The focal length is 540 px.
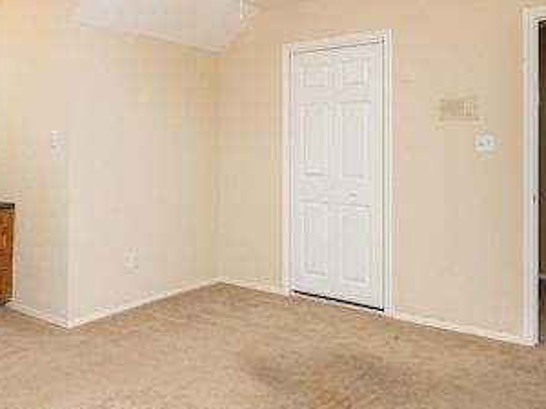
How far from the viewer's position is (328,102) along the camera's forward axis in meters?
4.46

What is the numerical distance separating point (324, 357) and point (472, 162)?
165cm

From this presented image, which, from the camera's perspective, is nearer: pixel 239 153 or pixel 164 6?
pixel 164 6

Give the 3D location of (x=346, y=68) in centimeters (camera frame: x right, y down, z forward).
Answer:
(59, -112, 434)

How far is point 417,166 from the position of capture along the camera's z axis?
4.03 meters

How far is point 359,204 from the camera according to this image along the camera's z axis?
441 cm

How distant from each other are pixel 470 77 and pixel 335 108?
1087 mm

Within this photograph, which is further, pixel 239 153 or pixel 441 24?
pixel 239 153

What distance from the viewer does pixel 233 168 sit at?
506cm

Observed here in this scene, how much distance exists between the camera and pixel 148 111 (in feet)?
14.3

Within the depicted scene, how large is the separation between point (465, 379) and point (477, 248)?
1.01 meters

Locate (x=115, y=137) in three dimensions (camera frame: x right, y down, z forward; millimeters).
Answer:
(-1219, -528, 4082)

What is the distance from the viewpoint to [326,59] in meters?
4.44

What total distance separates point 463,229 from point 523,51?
1.26 metres

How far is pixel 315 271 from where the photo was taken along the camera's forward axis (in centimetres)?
470

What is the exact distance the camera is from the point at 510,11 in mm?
3565

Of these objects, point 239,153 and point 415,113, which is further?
point 239,153

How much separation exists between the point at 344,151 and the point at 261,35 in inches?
52.2

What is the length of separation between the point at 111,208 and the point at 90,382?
1479mm

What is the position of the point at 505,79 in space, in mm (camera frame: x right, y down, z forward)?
(1536, -849, 3630)

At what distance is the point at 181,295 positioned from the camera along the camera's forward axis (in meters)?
4.71
